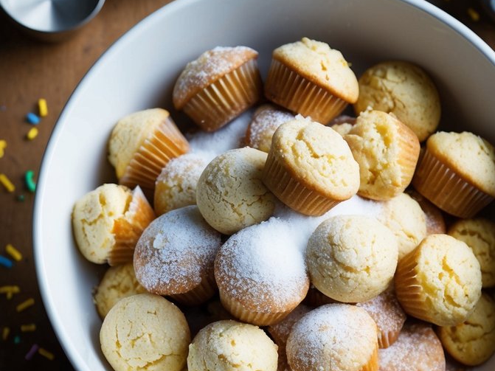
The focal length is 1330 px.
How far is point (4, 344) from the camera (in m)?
0.732
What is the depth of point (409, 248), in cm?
64.5
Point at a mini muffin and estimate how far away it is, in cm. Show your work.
Position in the image: (261, 273)
Edges: (254, 323), (270, 218)
Size in the image = √((270 − 254)² + (323 − 218)²) = 106 px
Physical size ≈ 4.8 cm
Depth = focal length × physical size ÷ size in the image = 1330 × 4.8 ÷ 106 = 60.2 cm
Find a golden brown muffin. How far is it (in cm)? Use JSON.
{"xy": [460, 172], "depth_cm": 65.0}
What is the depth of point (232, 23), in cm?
68.2
